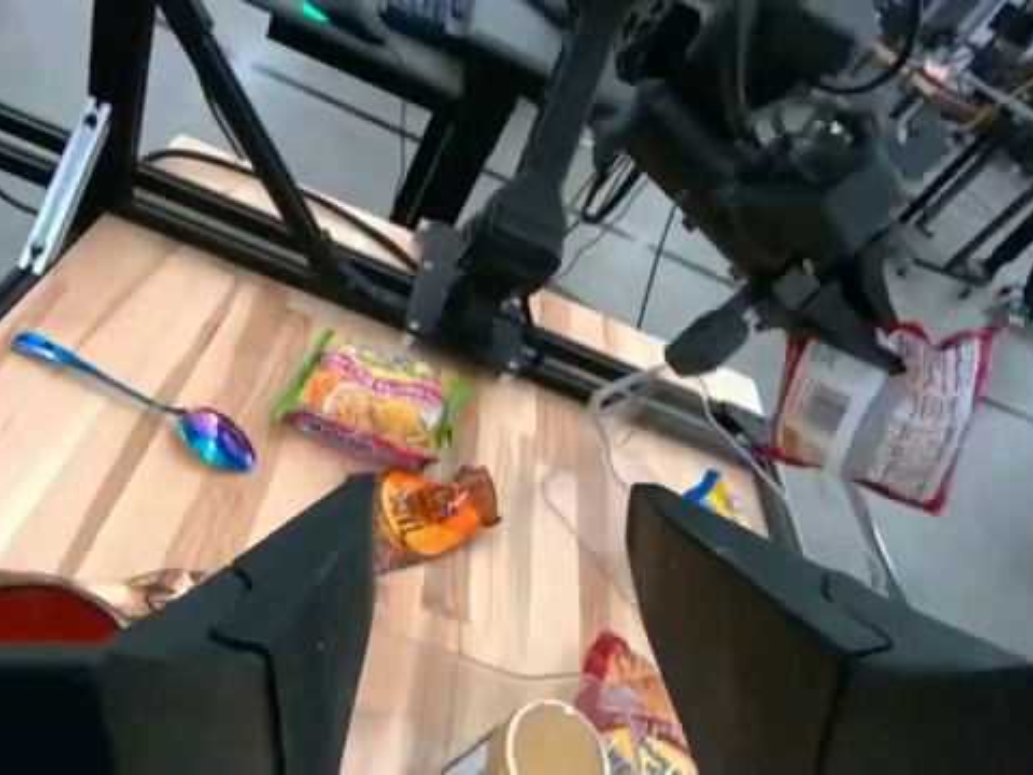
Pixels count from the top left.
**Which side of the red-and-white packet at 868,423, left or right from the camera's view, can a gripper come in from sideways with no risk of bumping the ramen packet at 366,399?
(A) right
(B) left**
A

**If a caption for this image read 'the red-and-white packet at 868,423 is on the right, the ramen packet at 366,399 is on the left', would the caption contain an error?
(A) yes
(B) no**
B

